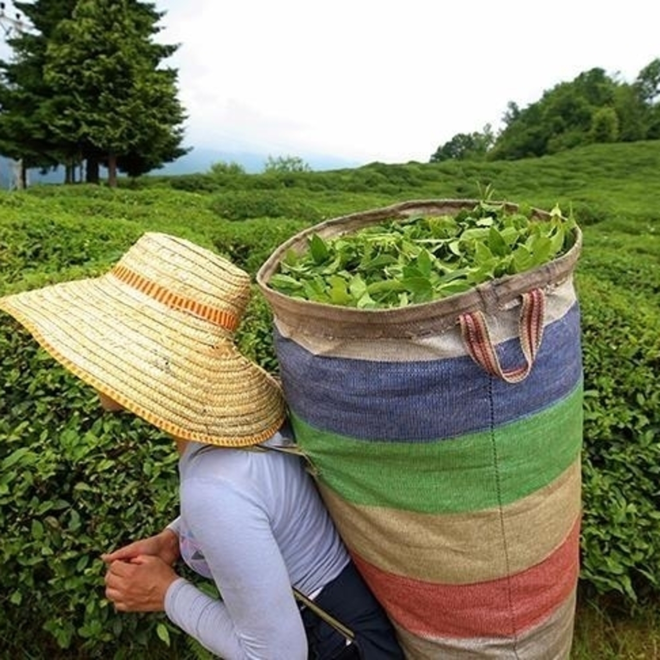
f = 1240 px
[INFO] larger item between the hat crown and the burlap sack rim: burlap sack rim
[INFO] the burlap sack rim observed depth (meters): 1.51
